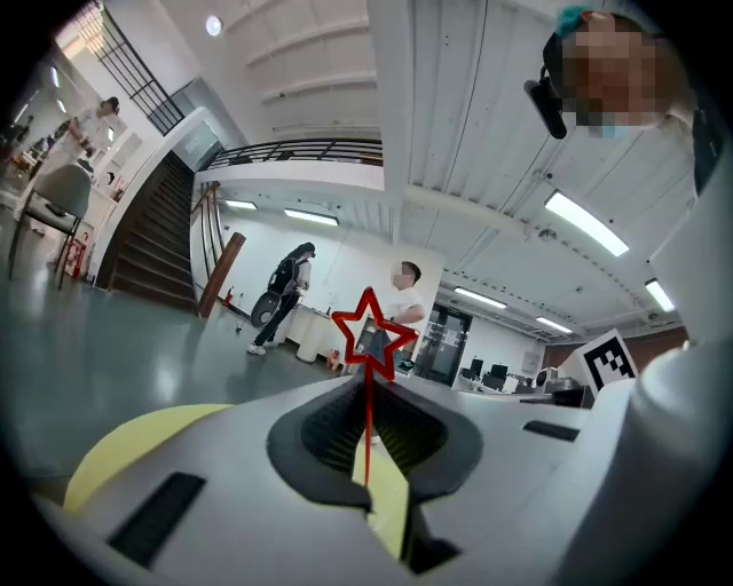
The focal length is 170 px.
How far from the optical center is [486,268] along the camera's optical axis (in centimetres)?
268.0

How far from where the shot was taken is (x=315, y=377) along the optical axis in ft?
6.087

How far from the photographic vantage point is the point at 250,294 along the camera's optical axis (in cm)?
309.5

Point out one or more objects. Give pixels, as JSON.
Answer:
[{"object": "red star stick", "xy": [370, 332]}]

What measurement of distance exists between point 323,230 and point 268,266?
52.44 inches

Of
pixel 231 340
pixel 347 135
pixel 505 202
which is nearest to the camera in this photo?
pixel 505 202

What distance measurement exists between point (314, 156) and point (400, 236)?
80.70 inches

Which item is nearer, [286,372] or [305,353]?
[286,372]

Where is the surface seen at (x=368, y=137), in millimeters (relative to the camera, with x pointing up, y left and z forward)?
(2685, -78, 2439)

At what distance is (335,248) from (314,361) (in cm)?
197.5

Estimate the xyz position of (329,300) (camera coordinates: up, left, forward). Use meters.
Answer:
(-0.169, 0.578, 2.838)

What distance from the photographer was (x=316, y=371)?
205.6 cm

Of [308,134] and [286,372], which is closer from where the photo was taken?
[286,372]

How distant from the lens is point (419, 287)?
2.724 metres

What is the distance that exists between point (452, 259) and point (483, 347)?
116.94 inches

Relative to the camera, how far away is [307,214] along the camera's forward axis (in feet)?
8.889

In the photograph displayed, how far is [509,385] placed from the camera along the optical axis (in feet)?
7.429

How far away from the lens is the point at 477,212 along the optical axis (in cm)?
164.0
